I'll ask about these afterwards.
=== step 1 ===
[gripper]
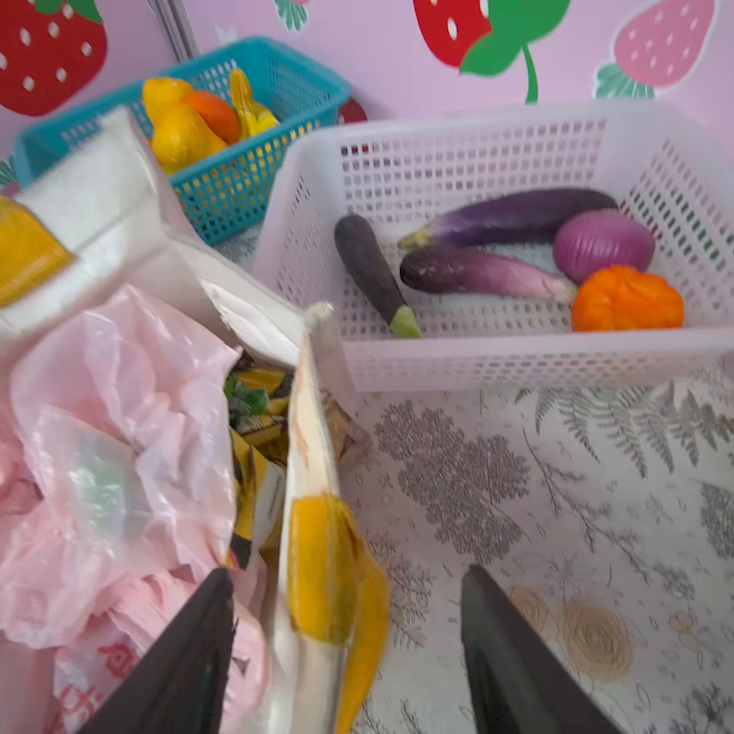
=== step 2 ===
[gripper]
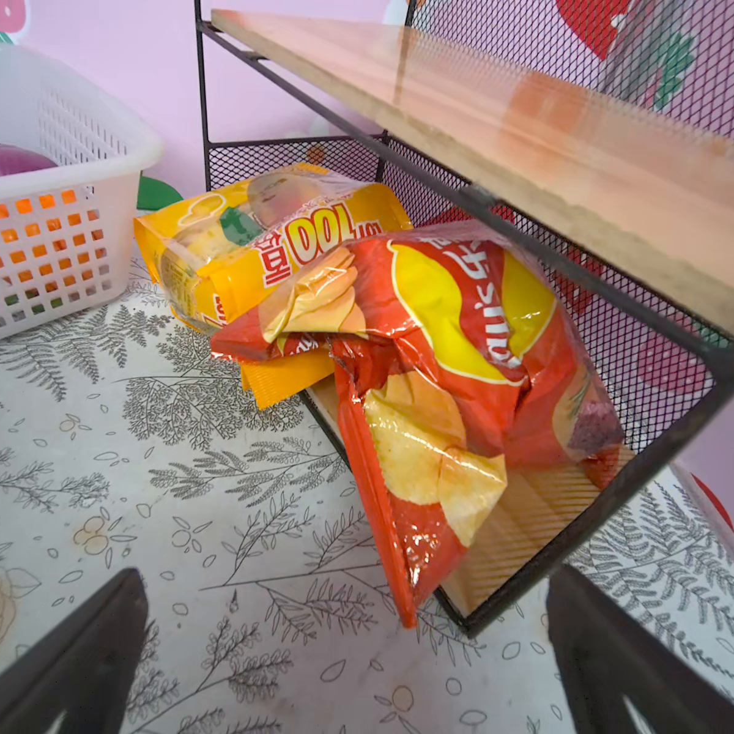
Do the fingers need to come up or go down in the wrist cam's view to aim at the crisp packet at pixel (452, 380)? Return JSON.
{"value": "up"}
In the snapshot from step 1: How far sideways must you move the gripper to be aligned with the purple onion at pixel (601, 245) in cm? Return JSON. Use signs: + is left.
{"left_cm": -21}
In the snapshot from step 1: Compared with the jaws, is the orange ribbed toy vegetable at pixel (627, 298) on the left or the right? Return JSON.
{"value": "right"}
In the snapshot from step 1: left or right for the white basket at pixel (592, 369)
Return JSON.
{"value": "right"}
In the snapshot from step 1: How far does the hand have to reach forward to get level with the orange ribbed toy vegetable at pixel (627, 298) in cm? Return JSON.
{"value_cm": 22}
